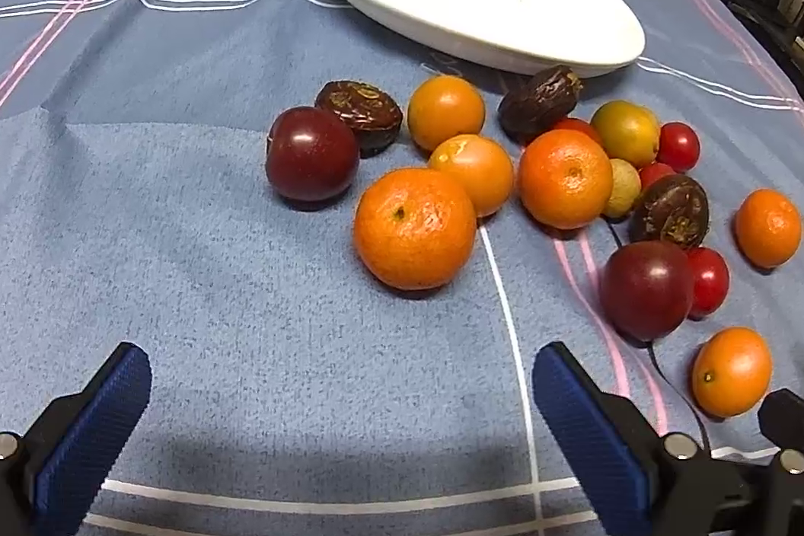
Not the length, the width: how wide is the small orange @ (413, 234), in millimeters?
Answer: around 42 millimeters
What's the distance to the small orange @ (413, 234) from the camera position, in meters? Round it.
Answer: around 0.15 meters
